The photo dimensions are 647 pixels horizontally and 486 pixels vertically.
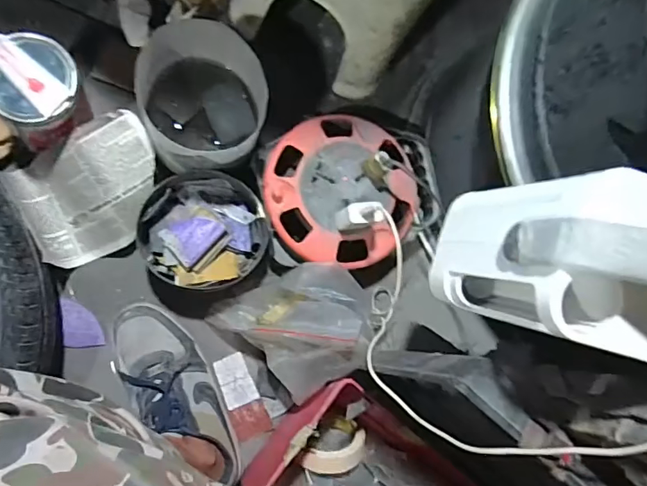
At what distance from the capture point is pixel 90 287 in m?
0.633

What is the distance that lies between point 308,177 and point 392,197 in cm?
11.5

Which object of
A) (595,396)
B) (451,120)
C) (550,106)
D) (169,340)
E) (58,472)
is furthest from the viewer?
(451,120)

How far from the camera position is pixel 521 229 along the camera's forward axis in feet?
1.031

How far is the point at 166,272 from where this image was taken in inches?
24.38

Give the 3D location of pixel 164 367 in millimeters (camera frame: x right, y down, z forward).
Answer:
(-203, 158, 587)

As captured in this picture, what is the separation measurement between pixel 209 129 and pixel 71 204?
0.681 ft

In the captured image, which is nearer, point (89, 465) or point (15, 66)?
point (89, 465)

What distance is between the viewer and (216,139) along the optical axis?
0.631 metres

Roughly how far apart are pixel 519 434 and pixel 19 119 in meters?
0.585

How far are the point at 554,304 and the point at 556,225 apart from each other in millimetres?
43

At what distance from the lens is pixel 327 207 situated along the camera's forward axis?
63.8 centimetres

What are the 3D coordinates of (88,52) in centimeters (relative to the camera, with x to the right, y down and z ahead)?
(-33.1, -26.5, 67.4)

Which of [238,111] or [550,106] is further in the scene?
[238,111]

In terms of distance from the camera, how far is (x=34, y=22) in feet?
2.217

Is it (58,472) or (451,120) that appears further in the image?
(451,120)

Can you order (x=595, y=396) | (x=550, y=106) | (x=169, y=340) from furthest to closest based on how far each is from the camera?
1. (x=169, y=340)
2. (x=550, y=106)
3. (x=595, y=396)

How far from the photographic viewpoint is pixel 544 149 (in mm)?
524

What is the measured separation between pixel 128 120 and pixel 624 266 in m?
0.529

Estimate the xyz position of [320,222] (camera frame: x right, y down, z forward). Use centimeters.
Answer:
(-0.6, -2.5, 63.0)

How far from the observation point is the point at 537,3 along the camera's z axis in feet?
1.846

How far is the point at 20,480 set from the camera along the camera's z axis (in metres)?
0.235

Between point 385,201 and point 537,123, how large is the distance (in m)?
0.197
